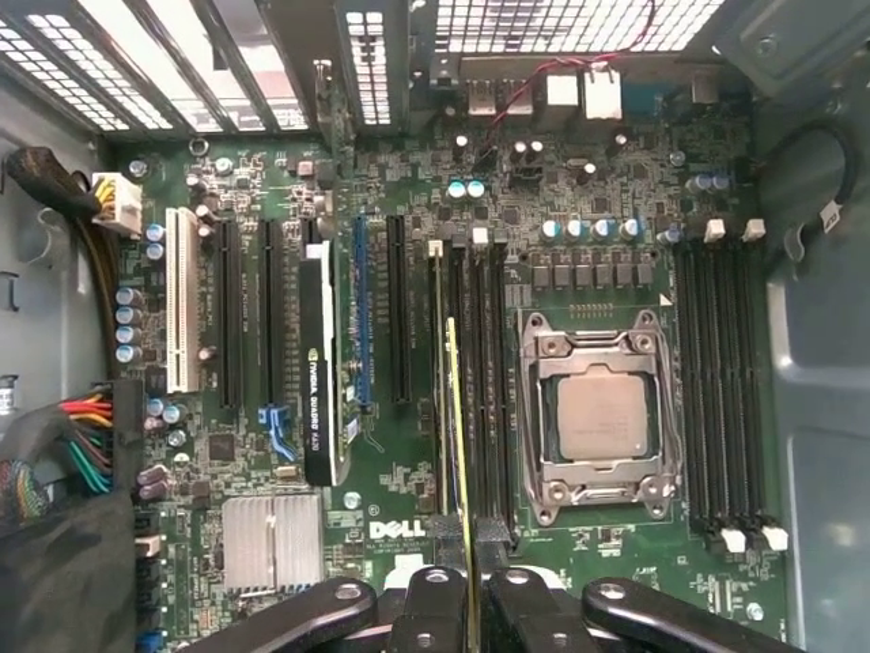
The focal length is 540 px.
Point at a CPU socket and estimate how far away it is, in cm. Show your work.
Position in the image: (600, 436)
Edge pixels: (592, 331), (604, 503)
Apparent size = sqrt((604 - 592)^2 + (503 - 331)^2) = 172 px
Actual size: about 8.3 cm
Distance = focal length * actual size / apparent size = 540 * 8.3 / 172 = 26.1 cm
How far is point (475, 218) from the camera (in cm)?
26.9
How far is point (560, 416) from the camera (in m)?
0.258
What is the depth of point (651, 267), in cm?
27.1
